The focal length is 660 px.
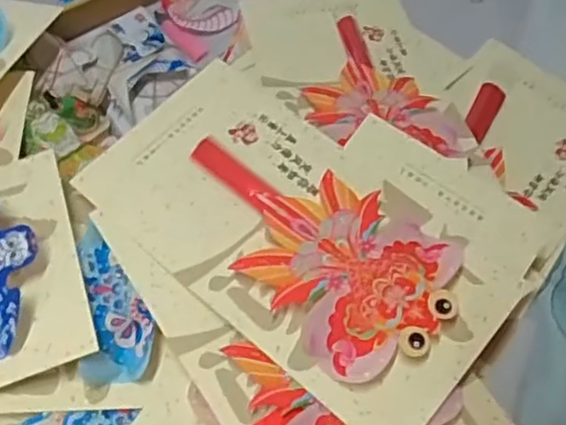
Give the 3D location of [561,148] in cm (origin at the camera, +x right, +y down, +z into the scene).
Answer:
(26.3, -6.0, 63.0)

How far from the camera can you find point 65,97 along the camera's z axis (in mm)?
609

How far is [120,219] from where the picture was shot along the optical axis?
1.686ft

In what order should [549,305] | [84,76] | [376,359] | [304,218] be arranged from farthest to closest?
[84,76]
[549,305]
[304,218]
[376,359]

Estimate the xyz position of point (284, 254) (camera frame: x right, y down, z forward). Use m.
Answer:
(0.001, 0.030, 0.482)

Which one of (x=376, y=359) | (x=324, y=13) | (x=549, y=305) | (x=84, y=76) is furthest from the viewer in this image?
(x=324, y=13)

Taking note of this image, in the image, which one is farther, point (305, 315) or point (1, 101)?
point (1, 101)

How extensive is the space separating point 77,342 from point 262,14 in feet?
1.320

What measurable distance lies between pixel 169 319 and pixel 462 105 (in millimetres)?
352

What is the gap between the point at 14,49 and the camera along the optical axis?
1.963 feet

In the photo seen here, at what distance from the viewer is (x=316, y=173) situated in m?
0.535

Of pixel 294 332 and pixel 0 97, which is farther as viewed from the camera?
pixel 0 97

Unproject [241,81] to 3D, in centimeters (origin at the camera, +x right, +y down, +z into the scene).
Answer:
(-3.7, -11.7, 59.0)

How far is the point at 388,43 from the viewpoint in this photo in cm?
67.7

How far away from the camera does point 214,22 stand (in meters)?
0.710

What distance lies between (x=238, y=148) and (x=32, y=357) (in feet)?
0.743

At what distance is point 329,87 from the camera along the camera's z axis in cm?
60.9

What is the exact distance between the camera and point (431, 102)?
60.8 cm

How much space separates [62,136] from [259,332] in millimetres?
262

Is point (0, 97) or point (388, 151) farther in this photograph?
point (0, 97)

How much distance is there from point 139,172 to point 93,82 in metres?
0.153

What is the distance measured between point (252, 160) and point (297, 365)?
0.174 meters

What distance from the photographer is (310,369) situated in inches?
18.03
